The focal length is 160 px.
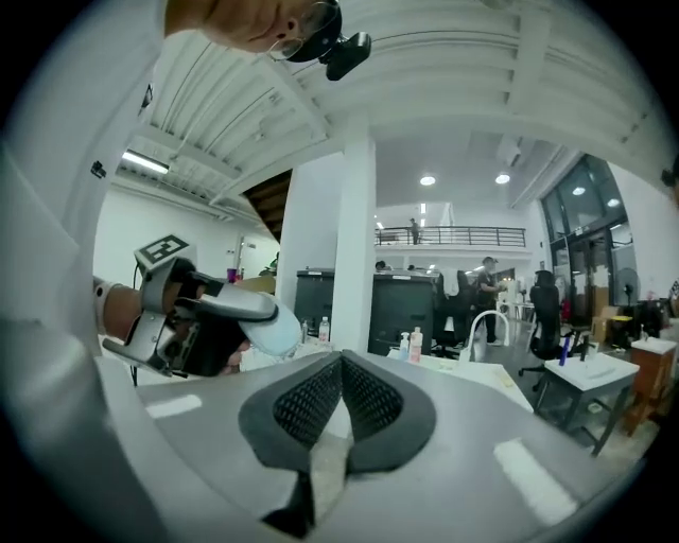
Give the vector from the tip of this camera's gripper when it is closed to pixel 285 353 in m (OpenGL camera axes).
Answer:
(-0.045, -0.027, -0.034)

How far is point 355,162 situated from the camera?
1124 mm

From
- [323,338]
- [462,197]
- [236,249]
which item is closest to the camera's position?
[323,338]

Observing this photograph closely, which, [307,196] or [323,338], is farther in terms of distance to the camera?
[307,196]

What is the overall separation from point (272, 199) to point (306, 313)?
2221 mm

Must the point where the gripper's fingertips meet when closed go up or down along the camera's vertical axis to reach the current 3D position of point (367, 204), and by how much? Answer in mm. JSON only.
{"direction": "up", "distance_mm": 516}

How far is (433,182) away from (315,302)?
608.9 centimetres

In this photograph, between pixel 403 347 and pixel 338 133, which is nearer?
pixel 403 347

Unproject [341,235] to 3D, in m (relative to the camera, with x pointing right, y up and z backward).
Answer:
(0.008, 0.245, -1.111)

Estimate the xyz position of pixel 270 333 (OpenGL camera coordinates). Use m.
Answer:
(-0.068, -0.061, -0.144)

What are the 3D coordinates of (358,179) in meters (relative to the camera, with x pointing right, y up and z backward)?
(0.135, 0.680, -1.100)

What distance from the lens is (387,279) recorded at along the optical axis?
46.63 inches

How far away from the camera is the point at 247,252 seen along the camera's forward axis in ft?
13.13

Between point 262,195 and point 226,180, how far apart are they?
756 mm

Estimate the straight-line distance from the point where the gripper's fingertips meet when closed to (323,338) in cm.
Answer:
99.0

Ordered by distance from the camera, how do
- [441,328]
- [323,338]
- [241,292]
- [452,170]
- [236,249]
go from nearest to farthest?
[241,292]
[323,338]
[441,328]
[236,249]
[452,170]

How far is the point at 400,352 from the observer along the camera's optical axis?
870 millimetres

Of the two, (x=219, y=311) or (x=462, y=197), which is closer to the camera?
(x=219, y=311)

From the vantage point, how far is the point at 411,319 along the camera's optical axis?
1132mm

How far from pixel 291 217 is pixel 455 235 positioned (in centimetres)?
637.0

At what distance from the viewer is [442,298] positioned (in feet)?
5.06

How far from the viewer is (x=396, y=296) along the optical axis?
1191 millimetres

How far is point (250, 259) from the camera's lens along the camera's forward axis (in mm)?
4088

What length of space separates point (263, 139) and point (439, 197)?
6.63 metres

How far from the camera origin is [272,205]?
2.71 meters

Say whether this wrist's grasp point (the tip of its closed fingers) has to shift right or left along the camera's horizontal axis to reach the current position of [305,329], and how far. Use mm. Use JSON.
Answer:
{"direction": "left", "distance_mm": 251}

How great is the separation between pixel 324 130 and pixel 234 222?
3461 millimetres
